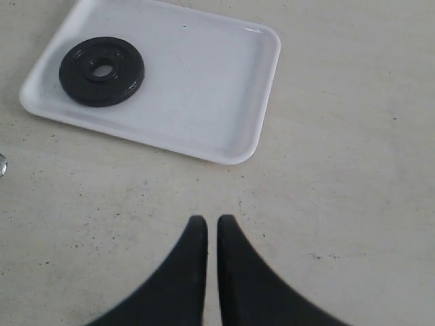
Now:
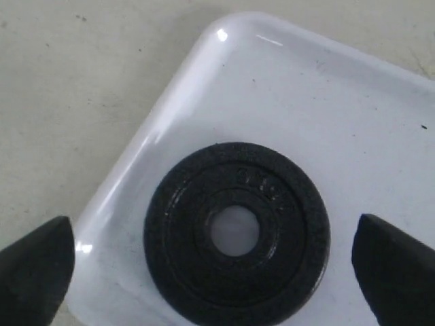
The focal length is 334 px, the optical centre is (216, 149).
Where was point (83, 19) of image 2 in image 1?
[13, 4]
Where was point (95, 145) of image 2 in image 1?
[29, 54]
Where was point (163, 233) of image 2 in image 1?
[68, 73]
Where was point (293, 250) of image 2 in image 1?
[128, 70]
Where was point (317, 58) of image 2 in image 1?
[137, 9]
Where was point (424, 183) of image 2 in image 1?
[186, 49]
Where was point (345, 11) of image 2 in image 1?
out of view
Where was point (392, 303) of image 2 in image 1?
on the gripper
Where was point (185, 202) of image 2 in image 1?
[78, 61]
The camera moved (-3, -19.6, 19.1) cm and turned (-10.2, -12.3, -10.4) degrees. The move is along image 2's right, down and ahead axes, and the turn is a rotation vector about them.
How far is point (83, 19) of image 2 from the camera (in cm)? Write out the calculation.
Same point in image 1: (13, 4)
Lens distortion: small
Without the rotation = (13, 4) rotated by (10.2, 12.3, 10.4) degrees = (119, -84)
Disparity in y = -84 - 19 = -103 px
Pixels from centre = -84 - 149 = -233 px
Depth = (focal length * move down - pixels from centre * move ahead) / disparity = (334 * (-19.6) - (-233) * 19.1) / (-103) = (-6546.4 - (-4450.3)) / (-103) = -2096.1 / (-103) = 20.4 cm
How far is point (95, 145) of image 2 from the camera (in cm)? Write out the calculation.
Same point in image 1: (29, 54)
Lens distortion: small
Without the rotation = (29, 54) rotated by (10.2, 12.3, 10.4) degrees = (129, -29)
Disparity in y = -29 - 145 = -174 px
Pixels from centre = -29 - 149 = -178 px
Depth = (focal length * move down - pixels from centre * move ahead) / disparity = (334 * (-19.6) - (-178) * 19.1) / (-174) = (-6546.4 - (-3399.8)) / (-174) = -3146.6 / (-174) = 18.1 cm
